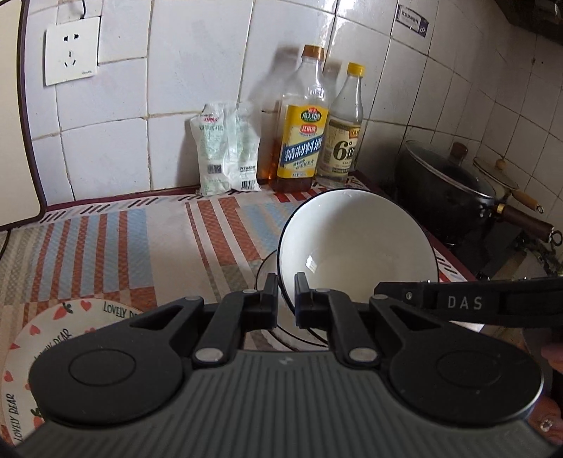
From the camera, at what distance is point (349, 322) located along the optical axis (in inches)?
2.90

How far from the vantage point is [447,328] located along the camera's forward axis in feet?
0.207

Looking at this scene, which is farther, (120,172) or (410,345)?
(120,172)

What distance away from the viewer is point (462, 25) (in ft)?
1.536

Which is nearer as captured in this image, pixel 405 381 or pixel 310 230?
pixel 405 381

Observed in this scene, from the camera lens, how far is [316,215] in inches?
7.25

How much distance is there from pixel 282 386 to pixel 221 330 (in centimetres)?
2.7

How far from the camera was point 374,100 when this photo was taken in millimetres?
521

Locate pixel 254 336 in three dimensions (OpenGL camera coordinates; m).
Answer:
(-0.030, -0.120, -0.246)

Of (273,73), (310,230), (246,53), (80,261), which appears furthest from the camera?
(273,73)

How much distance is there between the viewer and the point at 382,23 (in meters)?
0.403

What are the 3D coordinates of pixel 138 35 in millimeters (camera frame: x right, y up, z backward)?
(-205, 255, -260)

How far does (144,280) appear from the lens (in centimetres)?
27.1

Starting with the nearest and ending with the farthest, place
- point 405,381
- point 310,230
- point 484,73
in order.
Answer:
1. point 405,381
2. point 310,230
3. point 484,73

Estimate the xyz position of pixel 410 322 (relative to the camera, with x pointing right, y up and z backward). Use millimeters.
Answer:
(43, -36, -77)

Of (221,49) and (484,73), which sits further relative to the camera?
(484,73)

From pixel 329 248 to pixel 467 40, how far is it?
0.834m

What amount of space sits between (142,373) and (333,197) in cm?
16.3

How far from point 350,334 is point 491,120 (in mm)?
1238

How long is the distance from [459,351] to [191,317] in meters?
0.082

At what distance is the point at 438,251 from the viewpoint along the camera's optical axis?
16.42 inches

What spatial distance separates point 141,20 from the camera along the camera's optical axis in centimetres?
24.7

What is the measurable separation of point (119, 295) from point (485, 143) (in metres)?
1.303
